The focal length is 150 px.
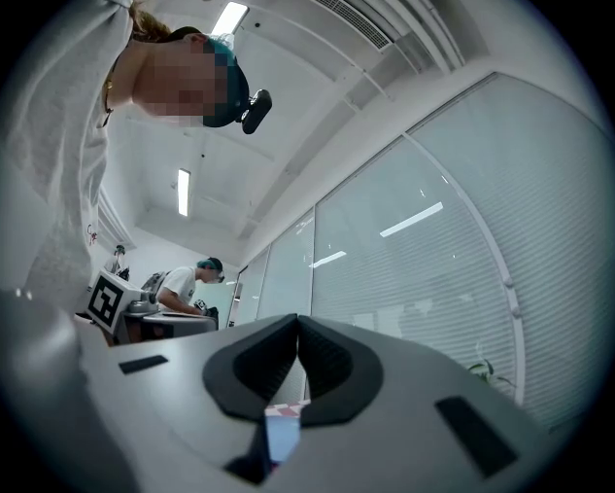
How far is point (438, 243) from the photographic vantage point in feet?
1.802

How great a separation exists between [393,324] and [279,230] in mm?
1902

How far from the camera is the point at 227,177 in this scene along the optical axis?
237.0 centimetres

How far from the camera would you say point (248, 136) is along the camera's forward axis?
179.9cm

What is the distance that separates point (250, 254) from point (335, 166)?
2.561 m

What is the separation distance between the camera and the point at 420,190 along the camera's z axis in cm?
69.2

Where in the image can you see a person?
[187, 284]

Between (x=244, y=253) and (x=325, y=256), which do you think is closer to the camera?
(x=325, y=256)

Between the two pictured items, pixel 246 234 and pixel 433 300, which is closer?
pixel 433 300

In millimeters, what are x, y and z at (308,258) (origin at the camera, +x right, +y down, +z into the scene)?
(9, 107, 1340)

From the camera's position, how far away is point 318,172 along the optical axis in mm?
1839

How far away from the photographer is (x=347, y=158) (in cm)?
139.9

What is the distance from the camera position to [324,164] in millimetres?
1798

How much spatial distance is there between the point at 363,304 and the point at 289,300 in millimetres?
777

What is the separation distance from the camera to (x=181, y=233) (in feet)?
9.639

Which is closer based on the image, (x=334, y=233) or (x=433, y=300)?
(x=433, y=300)

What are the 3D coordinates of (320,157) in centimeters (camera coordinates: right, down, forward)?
(19.8, -134.4, 199.7)

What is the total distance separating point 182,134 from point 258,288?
268.2cm
